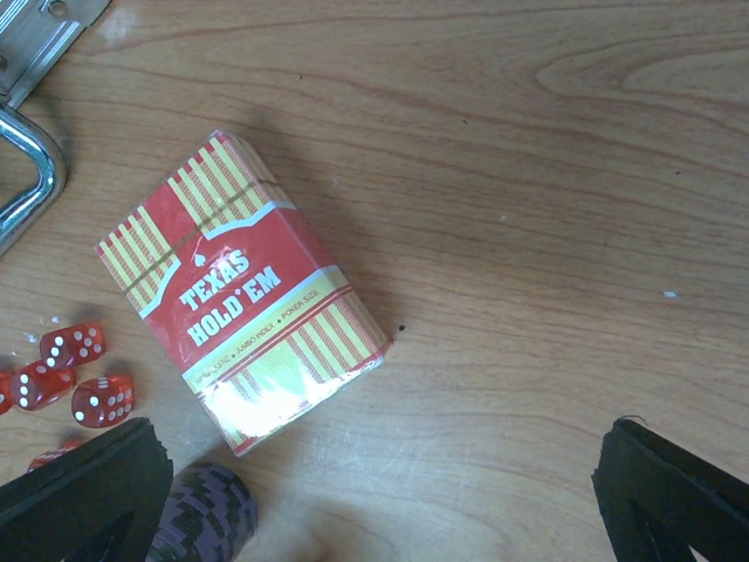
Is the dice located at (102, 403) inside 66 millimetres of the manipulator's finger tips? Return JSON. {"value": false}
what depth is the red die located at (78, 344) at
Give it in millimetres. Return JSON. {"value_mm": 177}
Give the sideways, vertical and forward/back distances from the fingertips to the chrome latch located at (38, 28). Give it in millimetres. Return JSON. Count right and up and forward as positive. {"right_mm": -123, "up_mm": 82, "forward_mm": 111}
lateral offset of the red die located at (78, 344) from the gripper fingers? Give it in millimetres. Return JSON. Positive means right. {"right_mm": -118}
